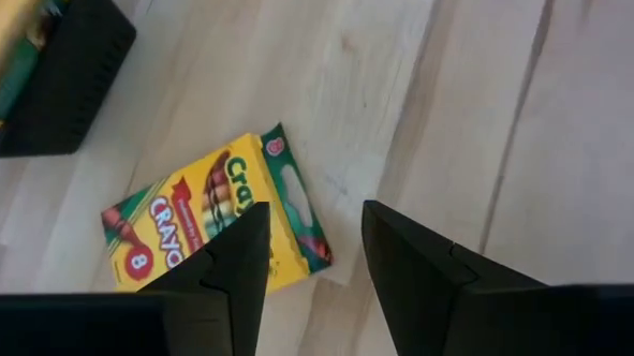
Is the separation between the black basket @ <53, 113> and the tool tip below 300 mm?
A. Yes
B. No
A. Yes

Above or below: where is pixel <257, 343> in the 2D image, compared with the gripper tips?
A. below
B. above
A. below

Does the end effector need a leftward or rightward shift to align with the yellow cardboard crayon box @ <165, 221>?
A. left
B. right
A. left

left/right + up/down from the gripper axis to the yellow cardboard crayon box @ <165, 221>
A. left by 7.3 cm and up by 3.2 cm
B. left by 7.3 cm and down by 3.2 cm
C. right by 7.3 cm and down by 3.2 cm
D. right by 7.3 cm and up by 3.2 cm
B. left by 7.3 cm and down by 3.2 cm

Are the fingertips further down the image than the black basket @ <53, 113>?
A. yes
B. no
A. yes

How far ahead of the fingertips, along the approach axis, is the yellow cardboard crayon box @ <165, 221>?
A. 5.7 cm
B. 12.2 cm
A. 5.7 cm

